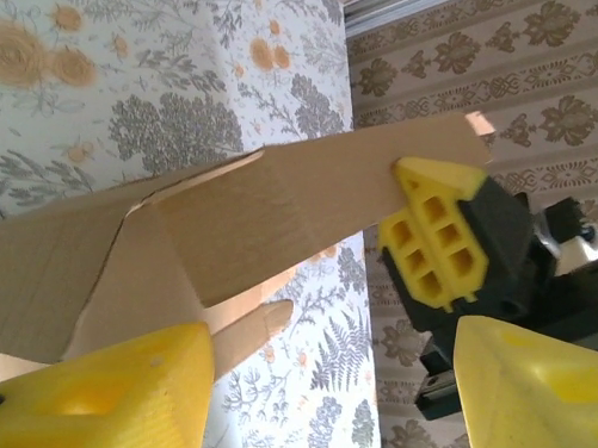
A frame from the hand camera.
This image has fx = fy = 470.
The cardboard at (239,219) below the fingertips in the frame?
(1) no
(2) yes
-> 1
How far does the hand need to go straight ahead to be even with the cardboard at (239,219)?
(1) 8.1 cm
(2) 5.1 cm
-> 2
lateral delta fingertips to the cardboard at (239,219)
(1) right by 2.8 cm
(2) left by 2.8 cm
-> 2
